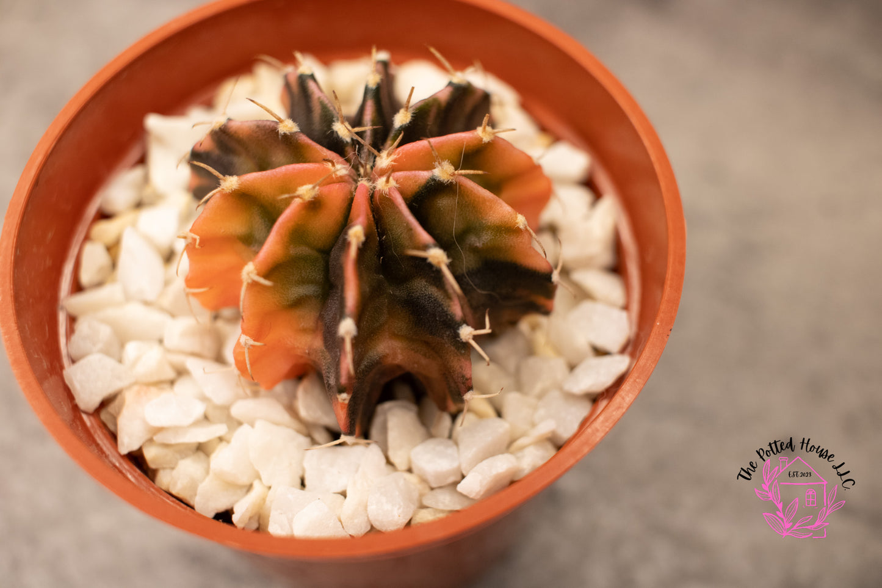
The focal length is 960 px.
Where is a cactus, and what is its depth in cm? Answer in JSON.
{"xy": [366, 239], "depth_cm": 9.4}
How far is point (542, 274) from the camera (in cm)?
10.2
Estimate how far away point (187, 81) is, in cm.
12.6
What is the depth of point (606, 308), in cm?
11.6
